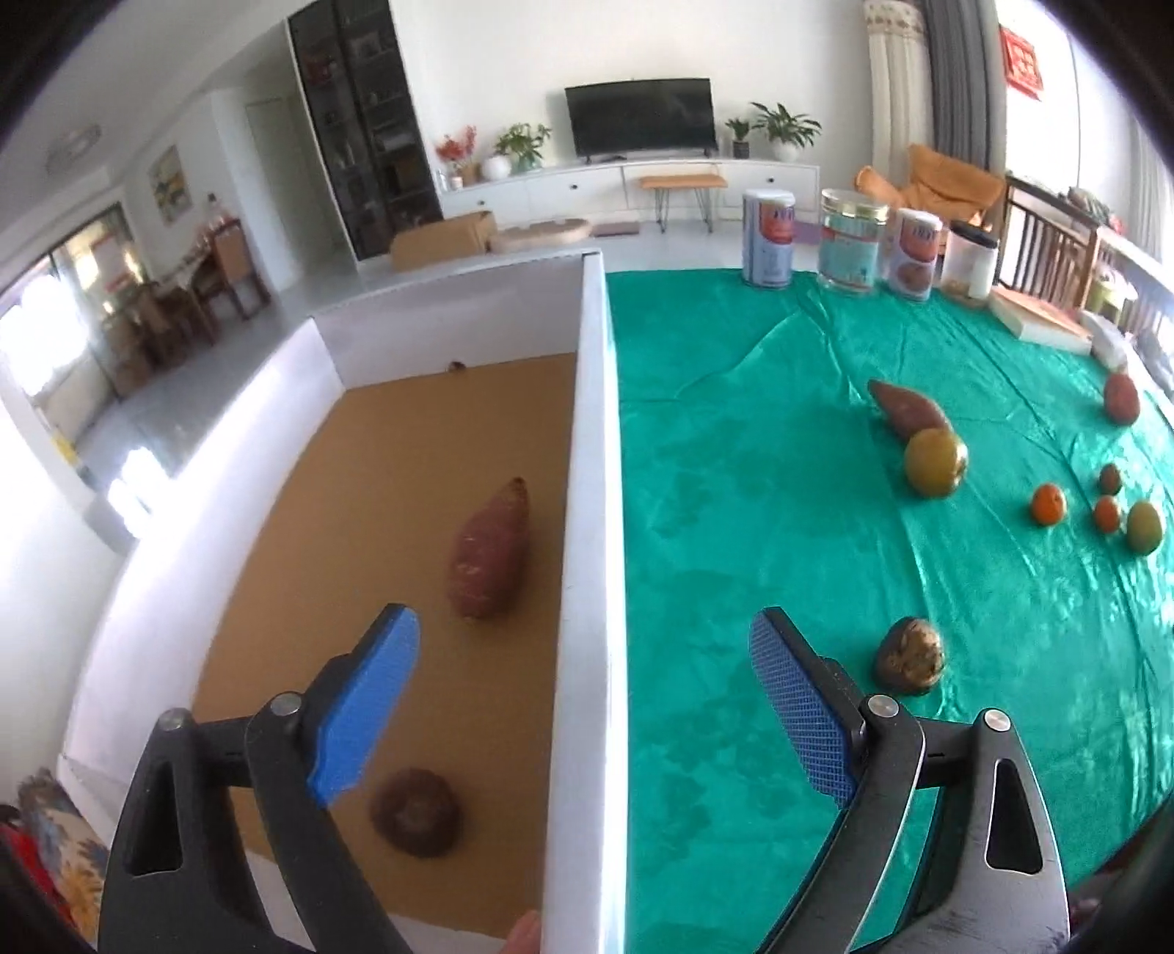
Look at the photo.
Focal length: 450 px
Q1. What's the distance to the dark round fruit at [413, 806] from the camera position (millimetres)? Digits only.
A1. 151

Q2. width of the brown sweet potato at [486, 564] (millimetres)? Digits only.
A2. 37

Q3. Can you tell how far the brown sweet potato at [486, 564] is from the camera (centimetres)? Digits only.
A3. 21.5

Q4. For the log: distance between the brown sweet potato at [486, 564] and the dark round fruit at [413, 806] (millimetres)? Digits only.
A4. 123

